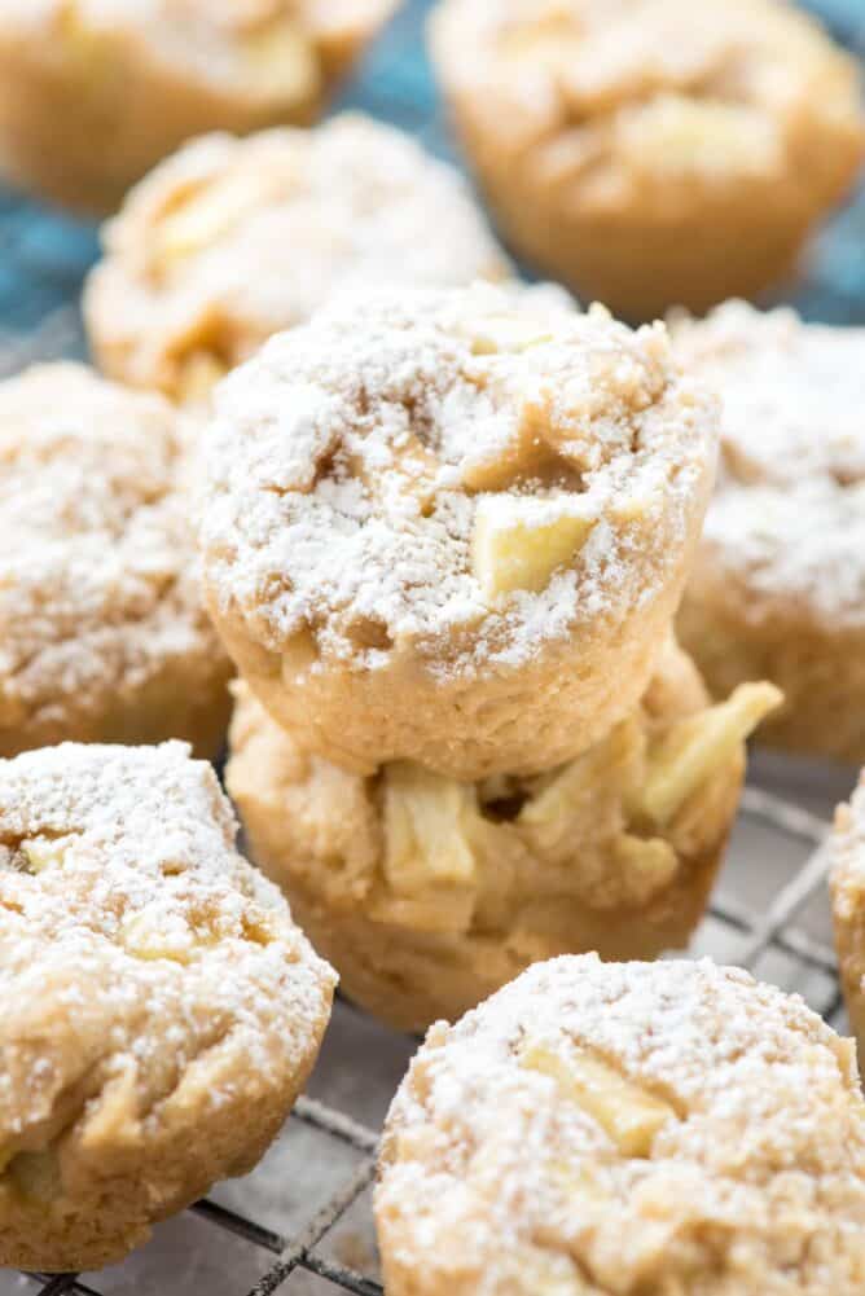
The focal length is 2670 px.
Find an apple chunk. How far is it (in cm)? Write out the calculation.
Location: (525, 540)
Edges: (473, 565), (587, 513)
Size in the image = sqrt((587 - 473)^2 + (565 - 513)^2) = 125 px
Physical size ≈ 1.2 cm
Distance = focal length * physical size / size in the image = 2670 * 1.2 / 125 = 25.6 cm
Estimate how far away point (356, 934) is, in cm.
28.1
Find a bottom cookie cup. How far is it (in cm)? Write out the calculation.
Location: (499, 848)
Edges: (280, 883), (736, 805)
Size in the image = sqrt((736 - 280)^2 + (883 - 805)^2) = 463 px
Physical size ≈ 4.8 cm
Distance = focal length * physical size / size in the image = 2670 * 4.8 / 463 = 27.7 cm
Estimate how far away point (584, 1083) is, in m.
0.234
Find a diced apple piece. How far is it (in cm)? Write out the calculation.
Location: (604, 1097)
Edges: (527, 1044), (657, 1133)
Size in the image = sqrt((657 - 527)^2 + (1133 - 1044)^2) = 158 px
Physical size ≈ 1.4 cm
Distance = focal length * physical size / size in the image = 2670 * 1.4 / 158 = 23.7 cm
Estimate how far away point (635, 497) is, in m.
0.252
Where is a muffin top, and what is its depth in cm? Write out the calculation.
Location: (449, 475)
Edges: (207, 514), (714, 436)
Size in the image = sqrt((714 - 207)^2 + (514 - 436)^2) = 513 px
Physical size ≈ 4.9 cm
Distance = focal length * physical size / size in the image = 2670 * 4.9 / 513 = 25.5 cm
